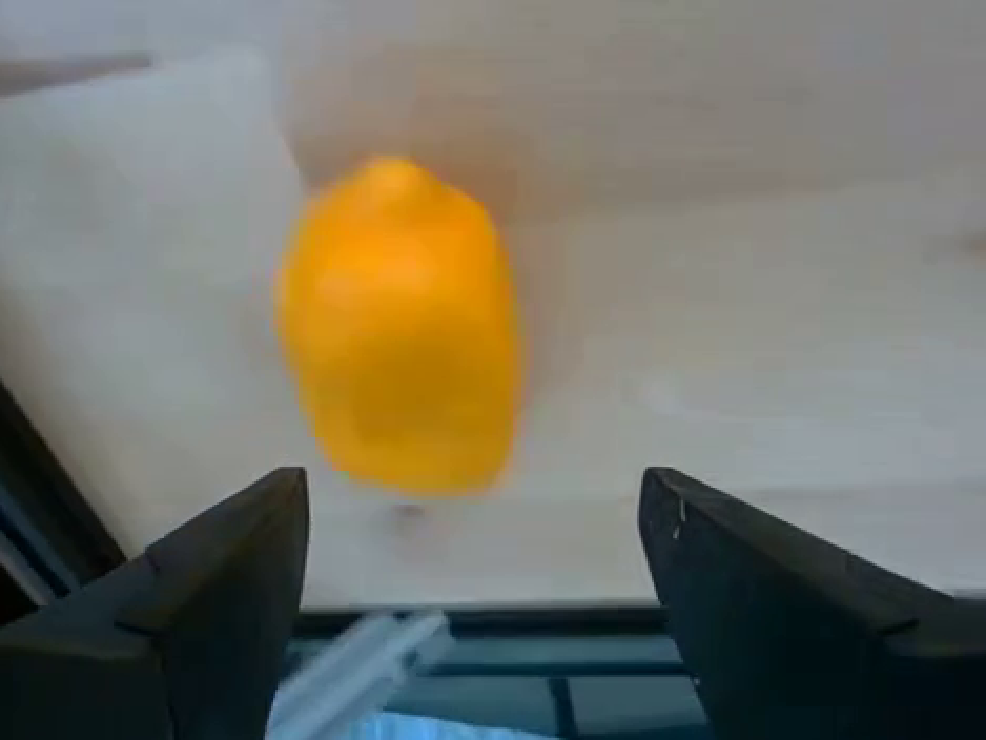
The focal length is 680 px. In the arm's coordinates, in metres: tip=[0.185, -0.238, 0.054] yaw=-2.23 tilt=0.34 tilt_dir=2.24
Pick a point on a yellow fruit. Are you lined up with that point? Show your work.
Yellow fruit: at (396, 291)
Going straight down, the gripper lands at: (486, 371)
Error right in the image ≈ -0.018 m
Error up in the image ≈ 0.018 m
Image right, in the arm's axes = (cos(yaw), sin(yaw)) = (cos(-2.23), sin(-2.23)) = (-0.612, -0.790)
Image up, in the arm's axes = (-sin(yaw), cos(yaw)) = (0.790, -0.612)
Move = error right × image right + error up × image up = -0.018 × (-0.612, -0.790) + 0.018 × (0.790, -0.612) = (0.025, 0.003) m
Target = tip + move = (0.185, -0.238) + (0.025, 0.003) = (0.210, -0.235) m
Length of the move = √(0.025² + 0.003²) = 0.025 m
Lined up (within 0.02 m)? 0.025 ≥ 0.02, so no
